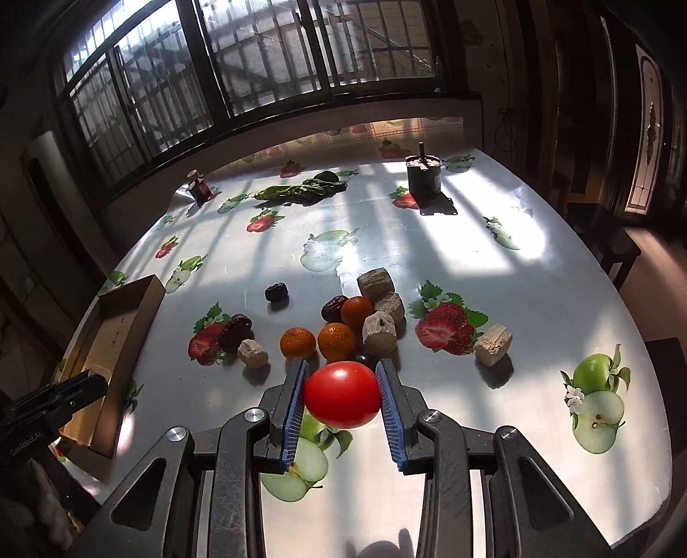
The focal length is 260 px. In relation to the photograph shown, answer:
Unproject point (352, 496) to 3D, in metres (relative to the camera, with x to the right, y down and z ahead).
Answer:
(0.009, 0.143, 0.148)

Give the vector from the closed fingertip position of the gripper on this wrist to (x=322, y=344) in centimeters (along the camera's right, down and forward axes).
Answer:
(-1.5, 0.3, 8.6)

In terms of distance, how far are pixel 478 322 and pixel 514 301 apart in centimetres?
5.2

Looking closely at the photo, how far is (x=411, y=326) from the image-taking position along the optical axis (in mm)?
239

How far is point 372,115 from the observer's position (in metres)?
1.02

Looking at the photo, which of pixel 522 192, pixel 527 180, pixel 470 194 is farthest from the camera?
pixel 527 180

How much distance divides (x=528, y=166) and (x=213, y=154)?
1.67 meters

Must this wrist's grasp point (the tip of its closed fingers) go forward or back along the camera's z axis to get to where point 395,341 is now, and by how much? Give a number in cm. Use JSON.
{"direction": "forward", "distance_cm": 8.5}

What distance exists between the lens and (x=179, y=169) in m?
1.20

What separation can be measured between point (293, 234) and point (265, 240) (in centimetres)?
4.7

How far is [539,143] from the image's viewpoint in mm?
823

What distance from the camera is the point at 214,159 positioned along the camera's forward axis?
1.18m

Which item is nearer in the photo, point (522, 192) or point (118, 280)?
point (522, 192)

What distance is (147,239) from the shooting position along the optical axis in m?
0.56

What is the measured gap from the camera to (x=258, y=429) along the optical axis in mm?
70

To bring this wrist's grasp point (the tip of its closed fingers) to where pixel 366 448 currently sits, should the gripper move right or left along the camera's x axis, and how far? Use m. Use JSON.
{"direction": "right", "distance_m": 0.019}

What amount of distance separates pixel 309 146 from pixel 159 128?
135.0 centimetres

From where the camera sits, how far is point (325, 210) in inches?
16.78

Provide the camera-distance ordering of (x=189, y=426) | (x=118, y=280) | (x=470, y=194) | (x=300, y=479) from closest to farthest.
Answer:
(x=300, y=479) < (x=189, y=426) < (x=470, y=194) < (x=118, y=280)

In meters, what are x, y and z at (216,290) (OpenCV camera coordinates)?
(-0.172, -0.008, 0.340)

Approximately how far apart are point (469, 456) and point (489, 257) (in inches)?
10.76

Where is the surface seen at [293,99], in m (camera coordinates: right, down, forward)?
(-0.237, -1.021, 1.075)

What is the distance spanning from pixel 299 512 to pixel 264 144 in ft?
4.62

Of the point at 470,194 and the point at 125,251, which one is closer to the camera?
the point at 470,194

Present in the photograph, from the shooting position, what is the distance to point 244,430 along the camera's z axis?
0.218 feet

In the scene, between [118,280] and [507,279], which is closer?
[507,279]

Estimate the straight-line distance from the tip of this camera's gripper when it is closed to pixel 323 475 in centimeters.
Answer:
10.3
